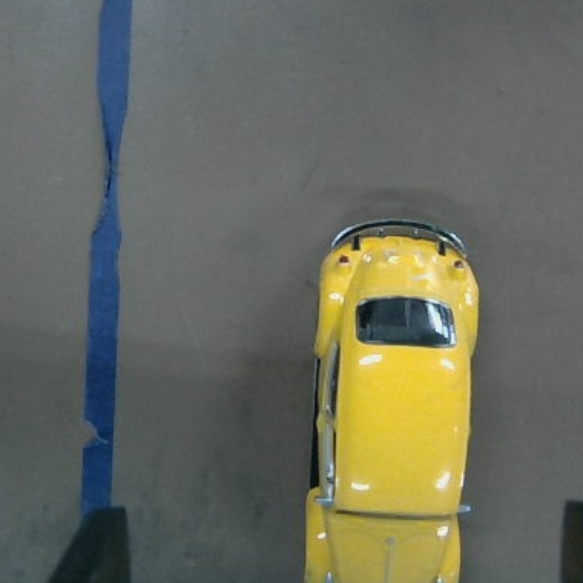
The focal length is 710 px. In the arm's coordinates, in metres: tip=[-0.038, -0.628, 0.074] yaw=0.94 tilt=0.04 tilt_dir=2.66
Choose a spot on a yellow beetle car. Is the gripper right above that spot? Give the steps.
Yellow beetle car: at (399, 292)
Going straight down, the gripper lands at: (334, 475)
Gap right in the picture ≈ 0.019 m
Gap up in the picture ≈ 0.049 m
Picture right, in the arm's axes = (cos(yaw), sin(yaw)) = (cos(0.94), sin(0.94)) = (0.590, 0.808)
Picture up, in the arm's axes = (-sin(yaw), cos(yaw)) = (-0.808, 0.590)
Move = gap right × picture right + gap up × picture up = 0.019 × (0.590, 0.808) + 0.049 × (-0.808, 0.590) = (-0.028, 0.044) m
Goal = tip + move = (-0.038, -0.628) + (-0.028, 0.044) = (-0.066, -0.584) m
Length of the move = √((-0.028)² + 0.044²) = 0.052 m
Lined up (within 0.02 m)? 0.052 ≥ 0.02, so no
